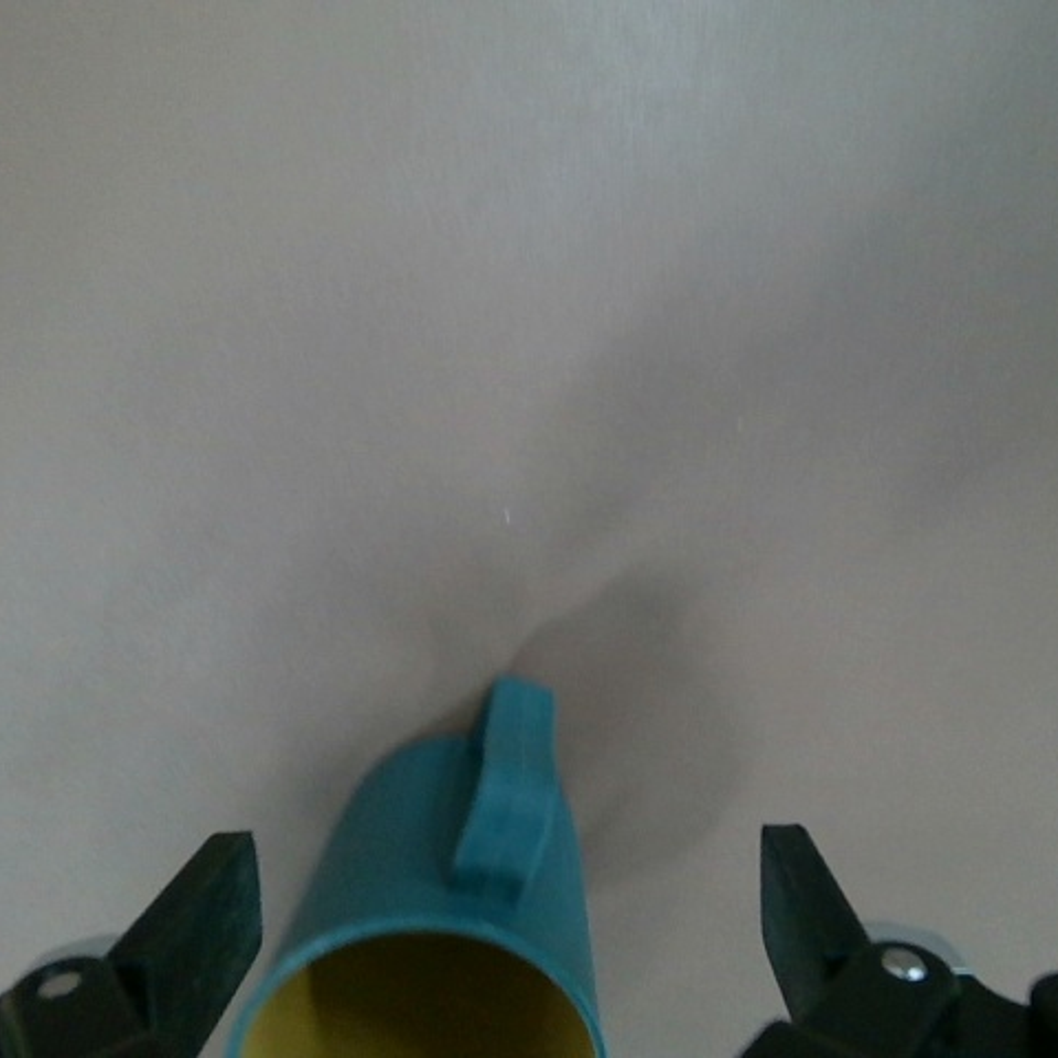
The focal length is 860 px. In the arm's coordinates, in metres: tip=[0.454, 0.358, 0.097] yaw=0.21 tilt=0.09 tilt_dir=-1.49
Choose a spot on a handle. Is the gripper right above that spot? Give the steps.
Handle: pixel (505, 832)
Going straight down, the gripper lands at: (515, 808)
Offset right in the image ≈ -0.002 m
Offset up in the image ≈ -0.005 m
Image right, in the arm's axes = (cos(yaw), sin(yaw)) = (cos(0.21), sin(0.21)) = (0.978, 0.208)
Image up, in the arm's axes = (-sin(yaw), cos(yaw)) = (-0.208, 0.978)
Move = offset right × image right + offset up × image up = -0.002 × (0.978, 0.208) + (-0.005) × (-0.208, 0.978) = (-0.001, -0.005) m
Goal = tip + move = (0.454, 0.358) + (-0.001, -0.005) = (0.453, 0.353) m
Distance to move = √((-0.001)² + (-0.005)²) = 0.005 m
Lined up (within 0.02 m)? 0.005 < 0.02, so yes
